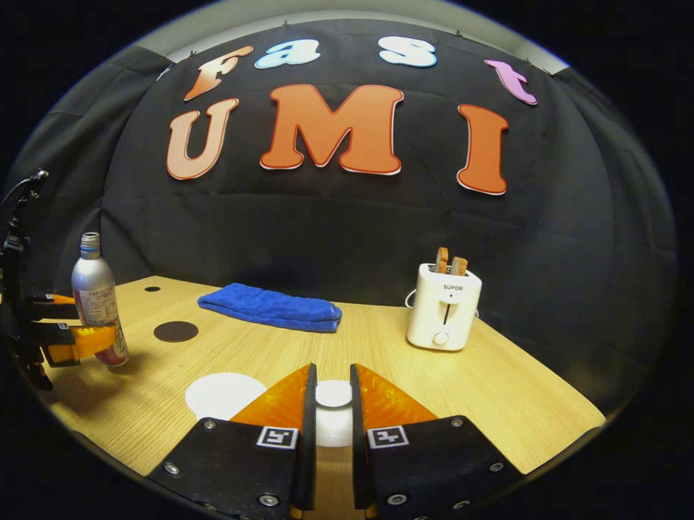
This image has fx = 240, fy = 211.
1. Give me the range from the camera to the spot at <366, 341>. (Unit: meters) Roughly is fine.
Estimated at 0.43 m.
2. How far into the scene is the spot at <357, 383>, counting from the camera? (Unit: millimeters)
117 mm, roughly.
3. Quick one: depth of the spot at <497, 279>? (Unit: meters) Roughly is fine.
Depth: 0.55 m.
